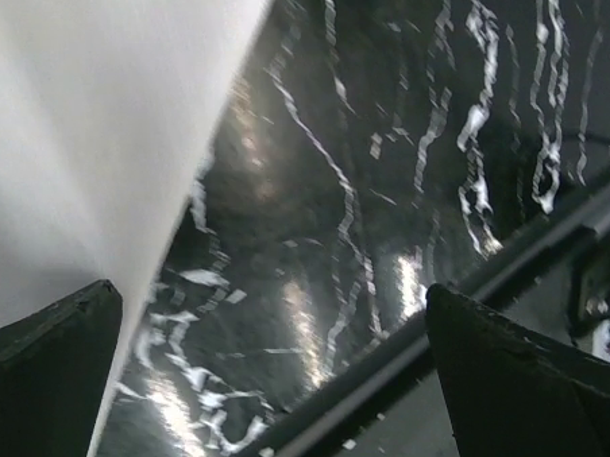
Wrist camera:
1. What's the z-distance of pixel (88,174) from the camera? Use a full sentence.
The depth of pixel (88,174) is 0.137 meters.
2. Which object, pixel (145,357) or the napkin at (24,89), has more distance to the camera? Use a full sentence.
Comparing how far pixel (145,357) and the napkin at (24,89) are from the camera, the farther is pixel (145,357).
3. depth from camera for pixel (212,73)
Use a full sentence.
In this image, the depth of pixel (212,73) is roughly 0.151 meters.
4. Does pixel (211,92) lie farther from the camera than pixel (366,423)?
No.
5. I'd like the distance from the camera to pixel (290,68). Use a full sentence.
From the look of it, pixel (290,68) is 0.169 meters from the camera.
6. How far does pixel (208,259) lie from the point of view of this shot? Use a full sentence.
Pixel (208,259) has a depth from the camera of 0.170 meters.
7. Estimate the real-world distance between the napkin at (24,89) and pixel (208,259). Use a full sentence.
The distance of the napkin at (24,89) from pixel (208,259) is about 0.074 meters.
